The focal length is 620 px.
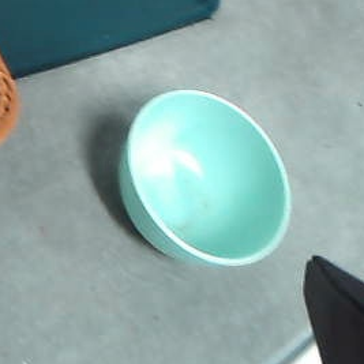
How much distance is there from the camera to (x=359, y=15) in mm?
665

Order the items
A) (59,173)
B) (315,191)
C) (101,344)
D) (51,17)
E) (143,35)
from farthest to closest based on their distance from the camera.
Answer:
(315,191) → (143,35) → (51,17) → (59,173) → (101,344)

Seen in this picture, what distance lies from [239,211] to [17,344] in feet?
0.582

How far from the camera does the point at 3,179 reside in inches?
15.26

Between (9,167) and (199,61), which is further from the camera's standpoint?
(199,61)

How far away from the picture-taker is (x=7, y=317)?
35.8cm

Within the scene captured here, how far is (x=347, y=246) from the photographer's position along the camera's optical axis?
522 millimetres

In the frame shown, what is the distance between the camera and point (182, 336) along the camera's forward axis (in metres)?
0.414

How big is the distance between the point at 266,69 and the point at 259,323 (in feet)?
0.745

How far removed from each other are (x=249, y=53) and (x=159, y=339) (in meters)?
0.271

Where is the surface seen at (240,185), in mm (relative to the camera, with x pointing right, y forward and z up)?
(42, 455, -2)

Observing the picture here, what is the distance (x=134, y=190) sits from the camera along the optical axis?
37.6 centimetres

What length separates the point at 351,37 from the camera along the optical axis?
64.1 centimetres

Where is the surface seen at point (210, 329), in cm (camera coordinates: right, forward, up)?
(1.8, 42.7, -9.7)

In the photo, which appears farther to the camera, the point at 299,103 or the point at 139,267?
the point at 299,103

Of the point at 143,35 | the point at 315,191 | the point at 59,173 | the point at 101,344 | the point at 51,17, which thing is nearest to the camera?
the point at 101,344

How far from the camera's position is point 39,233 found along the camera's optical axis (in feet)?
1.268

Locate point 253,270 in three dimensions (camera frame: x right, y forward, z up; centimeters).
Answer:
(5.0, 46.5, -6.4)

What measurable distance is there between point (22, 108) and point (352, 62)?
1.159ft

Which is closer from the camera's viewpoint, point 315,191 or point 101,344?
point 101,344

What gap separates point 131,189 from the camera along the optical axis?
14.98 inches

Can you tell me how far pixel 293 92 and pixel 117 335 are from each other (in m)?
0.283

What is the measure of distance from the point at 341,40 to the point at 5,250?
0.414 m
